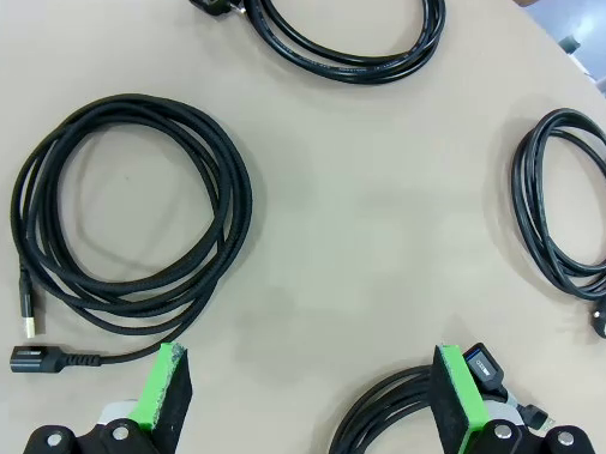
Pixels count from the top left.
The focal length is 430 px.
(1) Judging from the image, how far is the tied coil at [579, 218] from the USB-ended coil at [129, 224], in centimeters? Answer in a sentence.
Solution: The tied coil at [579, 218] and the USB-ended coil at [129, 224] sit about 32.9 cm from each other.
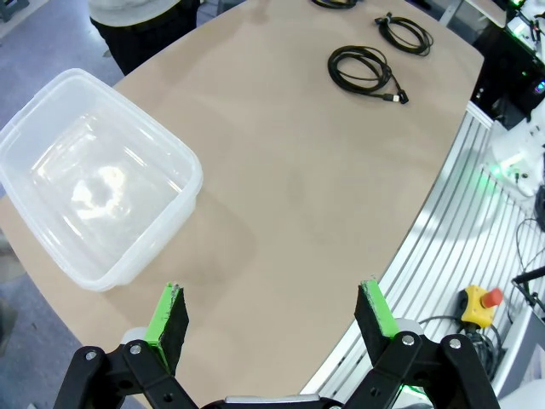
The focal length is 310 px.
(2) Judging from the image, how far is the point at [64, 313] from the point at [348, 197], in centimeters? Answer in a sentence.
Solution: The point at [64, 313] and the point at [348, 197] sit about 48.4 cm from each other.
